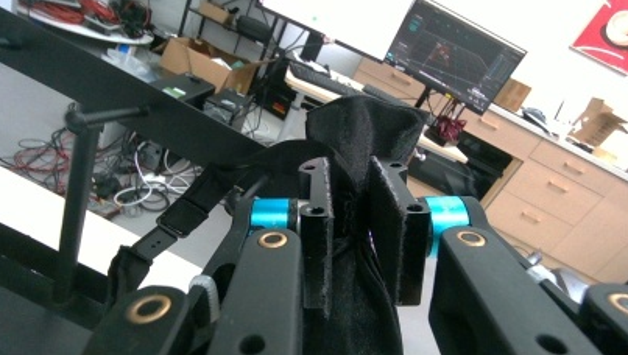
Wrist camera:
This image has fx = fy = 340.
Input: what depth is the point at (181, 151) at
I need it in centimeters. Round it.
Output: 16 centimeters
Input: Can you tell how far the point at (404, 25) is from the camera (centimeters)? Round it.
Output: 153 centimeters
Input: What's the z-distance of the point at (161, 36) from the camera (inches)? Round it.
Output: 105 inches
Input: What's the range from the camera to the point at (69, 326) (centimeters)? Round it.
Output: 24 centimeters
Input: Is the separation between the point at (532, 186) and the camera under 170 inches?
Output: yep
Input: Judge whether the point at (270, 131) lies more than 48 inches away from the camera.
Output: yep
